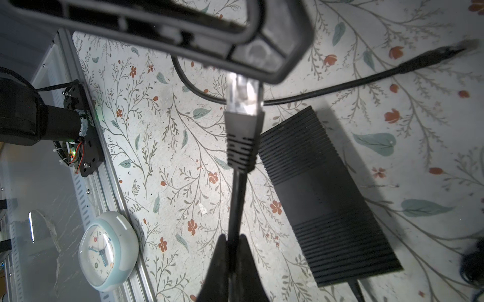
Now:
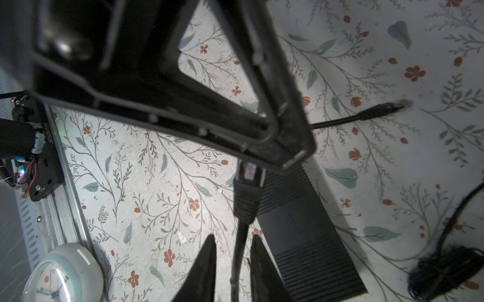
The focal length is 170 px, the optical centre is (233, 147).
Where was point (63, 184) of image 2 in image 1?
[104, 162]
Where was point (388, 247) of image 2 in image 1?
[434, 223]
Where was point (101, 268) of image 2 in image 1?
[136, 234]
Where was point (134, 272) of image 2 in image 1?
[162, 239]
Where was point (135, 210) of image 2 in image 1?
[161, 183]
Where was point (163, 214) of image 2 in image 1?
[186, 186]
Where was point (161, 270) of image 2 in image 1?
[185, 238]
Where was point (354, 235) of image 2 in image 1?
[389, 209]
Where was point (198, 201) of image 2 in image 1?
[217, 174]
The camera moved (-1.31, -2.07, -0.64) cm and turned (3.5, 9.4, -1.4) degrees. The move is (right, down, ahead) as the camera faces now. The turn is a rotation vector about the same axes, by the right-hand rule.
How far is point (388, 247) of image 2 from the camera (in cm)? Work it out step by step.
In image 1: (434, 223)
Lens distortion: small, but non-square pixels can throw off triangulation
Depth: about 16.7 cm
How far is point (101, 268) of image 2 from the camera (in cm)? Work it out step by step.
In image 1: (136, 234)
Lens distortion: small, but non-square pixels can throw off triangulation
Depth: about 25.1 cm
